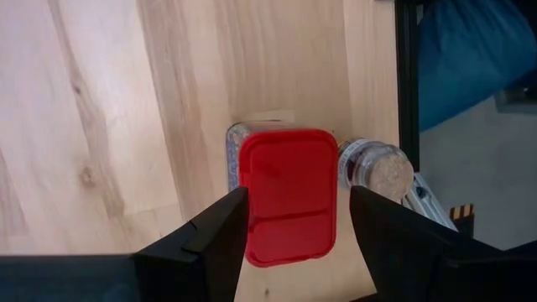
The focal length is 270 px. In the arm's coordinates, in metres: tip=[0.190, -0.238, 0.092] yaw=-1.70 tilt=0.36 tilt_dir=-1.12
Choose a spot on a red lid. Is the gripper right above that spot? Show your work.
Red lid: pixel (288, 158)
Spot straight below the gripper: (283, 191)
Offset right in the image ≈ 0.001 m
Offset up in the image ≈ 0.015 m
Image right, in the arm's axes = (cos(yaw), sin(yaw)) = (cos(-1.70), sin(-1.70)) = (-0.129, -0.992)
Image up, in the arm's axes = (-sin(yaw), cos(yaw)) = (0.992, -0.129)
Move = offset right × image right + offset up × image up = 0.001 × (-0.129, -0.992) + 0.015 × (0.992, -0.129) = (0.015, -0.003) m
Goal = tip + move = (0.190, -0.238) + (0.015, -0.003) = (0.205, -0.241) m
Length of the move = √(0.015² + (-0.003)²) = 0.015 m
Lined up (within 0.02 m)? 0.015 < 0.02, so yes
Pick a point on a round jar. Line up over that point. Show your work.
Round jar: pixel (373, 164)
Spot straight below the gripper: (283, 191)
Offset right in the image ≈ 0.065 m
Offset up in the image ≈ 0.004 m
Image right, in the arm's axes = (cos(yaw), sin(yaw)) = (cos(-1.70), sin(-1.70)) = (-0.129, -0.992)
Image up, in the arm's axes = (-sin(yaw), cos(yaw)) = (0.992, -0.129)
Move = offset right × image right + offset up × image up = 0.065 × (-0.129, -0.992) + 0.004 × (0.992, -0.129) = (-0.004, -0.065) m
Goal = tip + move = (0.190, -0.238) + (-0.004, -0.065) = (0.186, -0.303) m
Length of the move = √((-0.004)² + (-0.065)²) = 0.065 m
Lined up before the move (within 0.02 m)? 0.065 ≥ 0.02, so no
